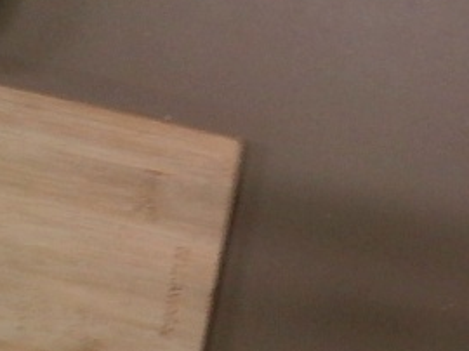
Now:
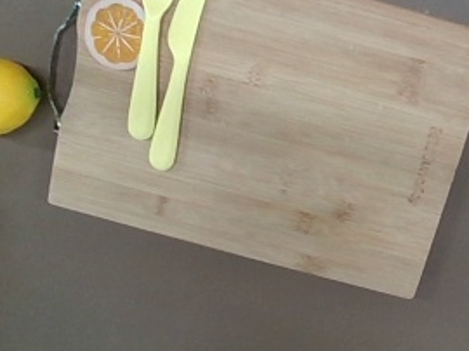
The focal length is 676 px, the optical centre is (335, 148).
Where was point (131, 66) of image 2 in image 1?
out of view
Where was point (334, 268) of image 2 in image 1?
out of view
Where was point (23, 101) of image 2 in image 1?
out of view
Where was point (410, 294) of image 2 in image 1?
out of view
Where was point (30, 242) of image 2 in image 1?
out of view
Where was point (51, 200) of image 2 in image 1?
out of view
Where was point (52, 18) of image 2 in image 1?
out of view
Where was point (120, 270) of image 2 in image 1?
out of view
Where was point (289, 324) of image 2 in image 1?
out of view
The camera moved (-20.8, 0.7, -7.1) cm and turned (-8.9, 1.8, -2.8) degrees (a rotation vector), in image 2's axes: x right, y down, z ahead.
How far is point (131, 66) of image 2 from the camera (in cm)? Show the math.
Same point in image 1: out of view, so can't triangulate
Depth by eye: about 54.3 cm
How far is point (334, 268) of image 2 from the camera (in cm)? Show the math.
Same point in image 1: out of view, so can't triangulate
Depth by eye: about 58.5 cm
